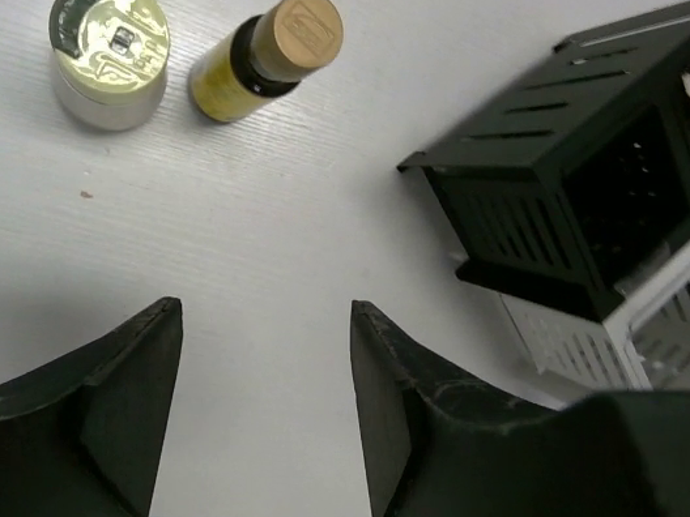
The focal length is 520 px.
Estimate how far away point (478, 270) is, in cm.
39.0
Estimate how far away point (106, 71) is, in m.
0.21
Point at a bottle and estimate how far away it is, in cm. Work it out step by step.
Pixel: (259, 64)
Opposite edges: (242, 24), (291, 90)
Apparent size = √((291 − 242)² + (90 − 24)²) = 82 px
Actual size ≈ 3.5 cm
Depth = focal length × actual size ÷ apparent size = 520 × 3.5 ÷ 82 = 22.2 cm
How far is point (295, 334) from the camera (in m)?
0.37
